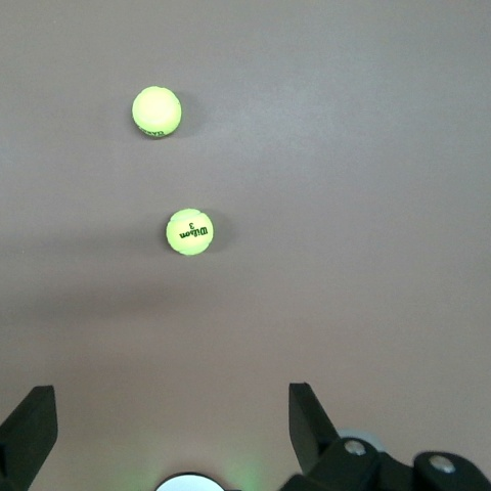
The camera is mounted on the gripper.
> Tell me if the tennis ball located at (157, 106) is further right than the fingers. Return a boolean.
False
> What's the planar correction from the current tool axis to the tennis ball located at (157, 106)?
Go 42 mm left and 205 mm up.
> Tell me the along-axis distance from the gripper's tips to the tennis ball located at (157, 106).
About 398 mm, forward only.
